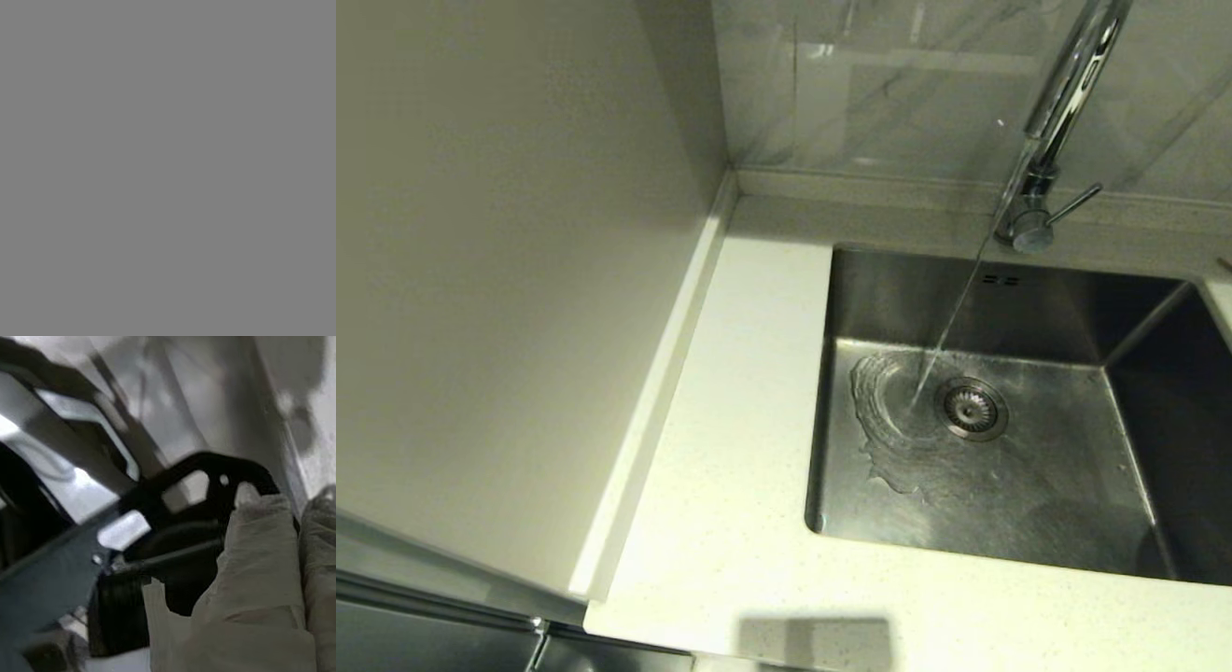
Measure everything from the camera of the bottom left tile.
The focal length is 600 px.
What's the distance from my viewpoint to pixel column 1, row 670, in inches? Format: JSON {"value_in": 16.5}
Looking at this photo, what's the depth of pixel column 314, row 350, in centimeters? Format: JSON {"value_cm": 34.9}
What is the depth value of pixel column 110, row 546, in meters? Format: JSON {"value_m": 0.400}
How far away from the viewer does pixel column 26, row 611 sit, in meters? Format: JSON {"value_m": 0.411}
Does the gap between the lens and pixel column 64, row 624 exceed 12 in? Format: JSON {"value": true}
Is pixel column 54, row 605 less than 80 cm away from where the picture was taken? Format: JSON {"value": true}
